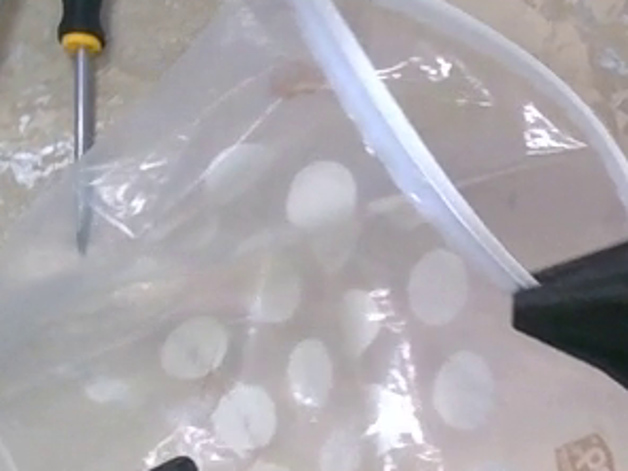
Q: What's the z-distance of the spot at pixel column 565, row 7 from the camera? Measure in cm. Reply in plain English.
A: The spot at pixel column 565, row 7 sits about 51.6 centimeters away.
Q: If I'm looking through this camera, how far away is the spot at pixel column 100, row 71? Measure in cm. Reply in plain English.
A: It's roughly 48.6 centimeters from the lens.
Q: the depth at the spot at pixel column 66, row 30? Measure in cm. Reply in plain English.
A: Estimated at 47.2 centimeters.
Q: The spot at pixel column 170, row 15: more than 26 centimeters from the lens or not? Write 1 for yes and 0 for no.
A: 1
